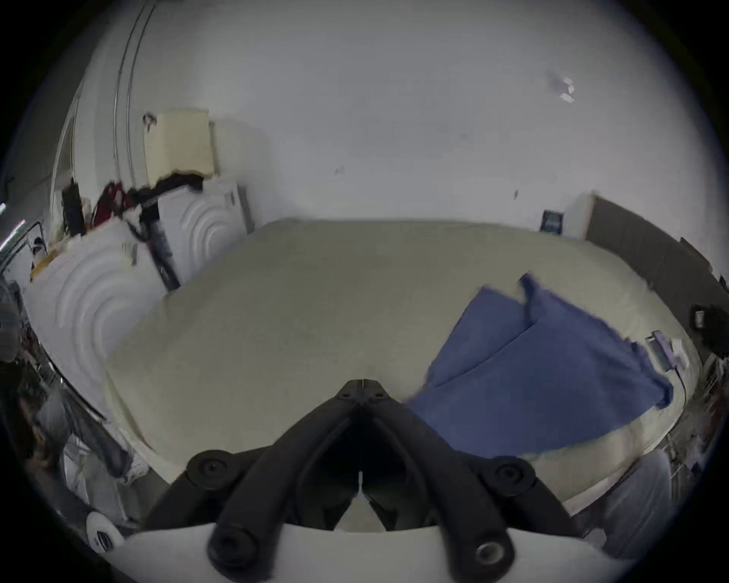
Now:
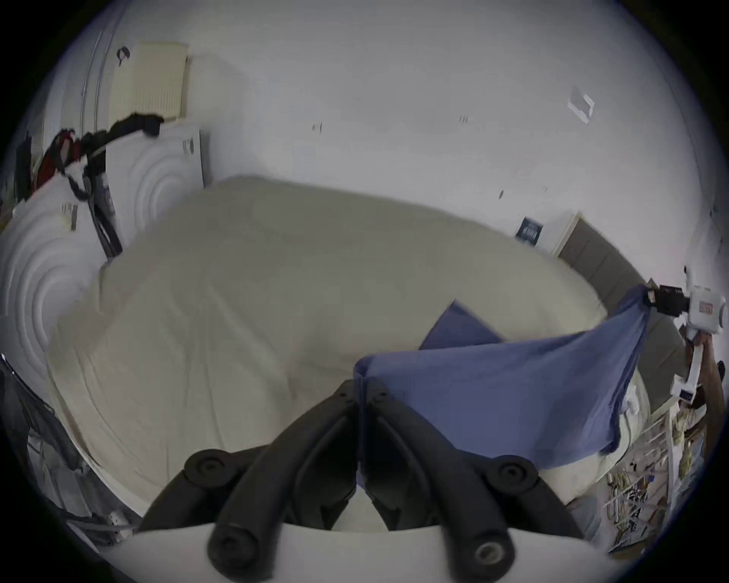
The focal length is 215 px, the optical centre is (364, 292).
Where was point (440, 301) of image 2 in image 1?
[472, 290]
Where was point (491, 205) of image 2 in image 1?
[508, 206]
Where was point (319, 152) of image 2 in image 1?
[346, 189]
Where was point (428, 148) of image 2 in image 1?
[439, 167]
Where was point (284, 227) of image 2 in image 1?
[329, 254]
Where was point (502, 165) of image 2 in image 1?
[508, 165]
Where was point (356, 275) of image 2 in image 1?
[397, 280]
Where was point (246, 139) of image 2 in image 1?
[279, 187]
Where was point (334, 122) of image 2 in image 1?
[353, 161]
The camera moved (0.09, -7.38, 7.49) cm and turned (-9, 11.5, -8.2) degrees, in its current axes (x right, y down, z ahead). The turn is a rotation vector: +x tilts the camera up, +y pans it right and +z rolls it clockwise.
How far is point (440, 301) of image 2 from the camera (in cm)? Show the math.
Match in image 1: (472, 290)
Lens distortion: too large to triangulate
Estimated depth ~ 44.6 cm
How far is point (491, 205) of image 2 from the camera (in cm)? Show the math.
Match in image 1: (508, 206)
Lens distortion: too large to triangulate
Estimated depth ~ 96.4 cm
